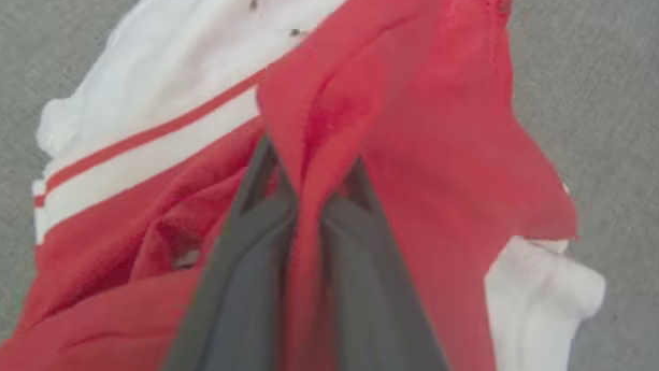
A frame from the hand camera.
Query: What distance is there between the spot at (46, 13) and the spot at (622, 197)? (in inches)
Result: 9.9in
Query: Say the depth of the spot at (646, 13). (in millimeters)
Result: 244mm
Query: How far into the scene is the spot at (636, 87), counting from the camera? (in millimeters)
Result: 232mm
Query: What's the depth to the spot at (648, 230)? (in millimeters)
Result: 217mm
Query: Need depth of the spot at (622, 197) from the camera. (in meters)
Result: 0.218m
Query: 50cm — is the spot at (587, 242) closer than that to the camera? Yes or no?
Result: yes
